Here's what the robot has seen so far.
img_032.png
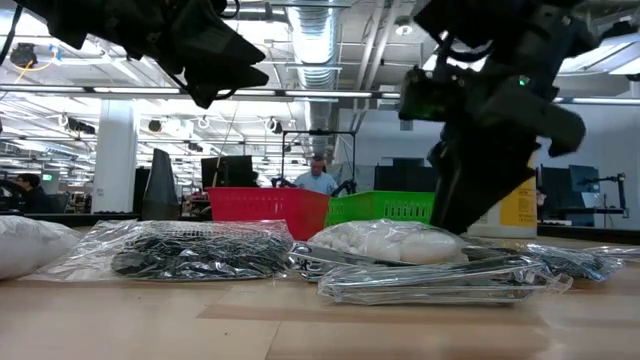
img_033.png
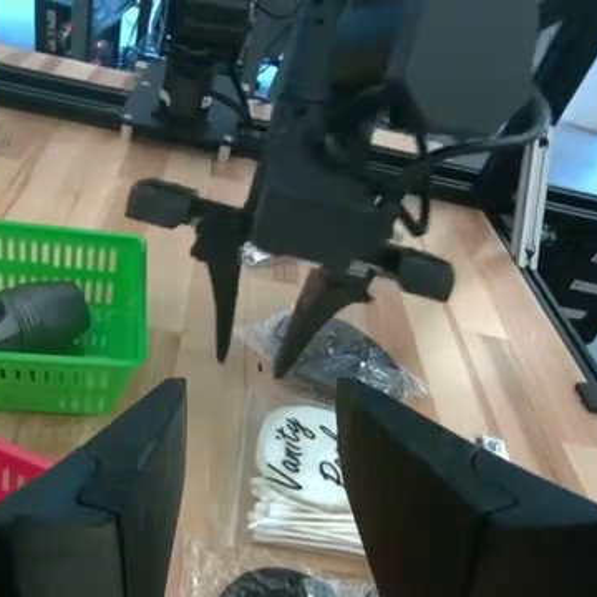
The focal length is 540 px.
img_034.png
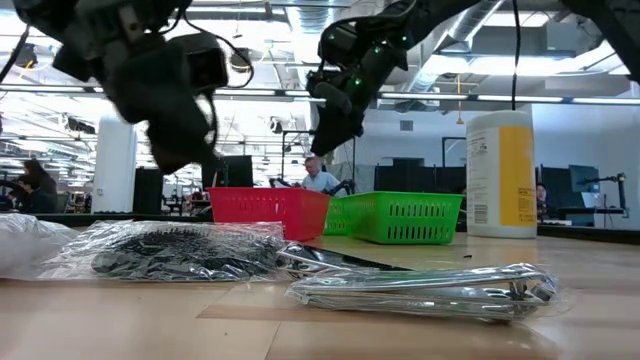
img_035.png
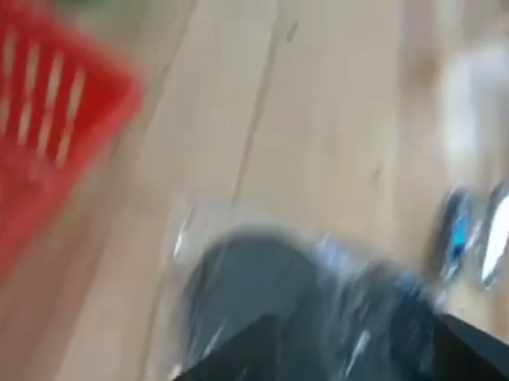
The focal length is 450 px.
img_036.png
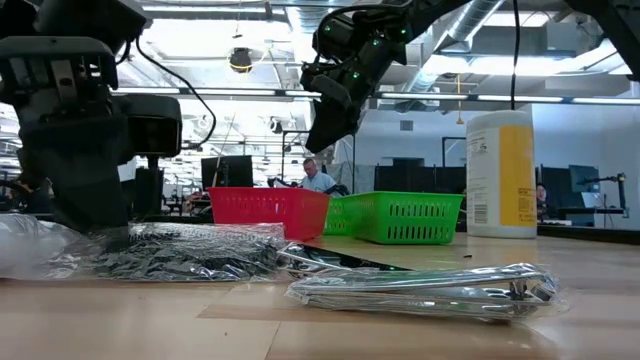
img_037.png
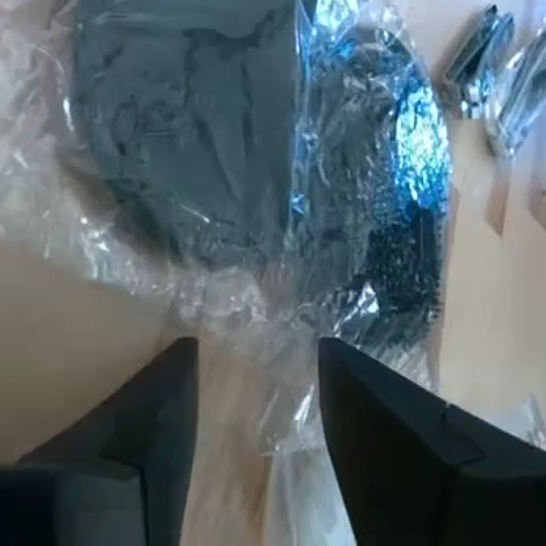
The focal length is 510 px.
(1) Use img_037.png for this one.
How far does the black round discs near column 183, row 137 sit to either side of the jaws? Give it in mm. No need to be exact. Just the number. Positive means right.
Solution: -18
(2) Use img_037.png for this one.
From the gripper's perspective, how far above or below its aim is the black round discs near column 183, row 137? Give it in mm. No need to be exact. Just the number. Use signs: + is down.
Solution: -44
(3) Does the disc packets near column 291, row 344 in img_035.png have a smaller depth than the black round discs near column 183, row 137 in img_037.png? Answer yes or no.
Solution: no
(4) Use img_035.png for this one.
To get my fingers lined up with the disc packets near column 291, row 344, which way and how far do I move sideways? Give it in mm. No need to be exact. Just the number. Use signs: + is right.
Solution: -24
